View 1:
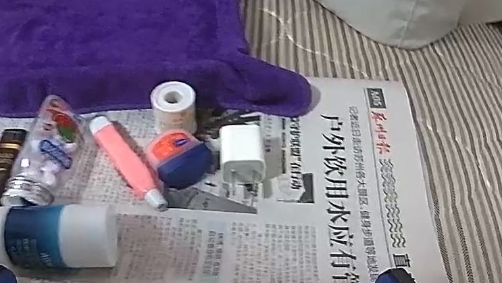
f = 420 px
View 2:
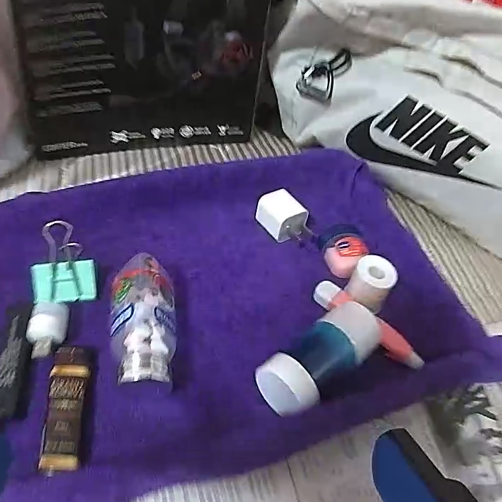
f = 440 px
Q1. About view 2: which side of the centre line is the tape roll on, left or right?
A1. right

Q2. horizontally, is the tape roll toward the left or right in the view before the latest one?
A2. left

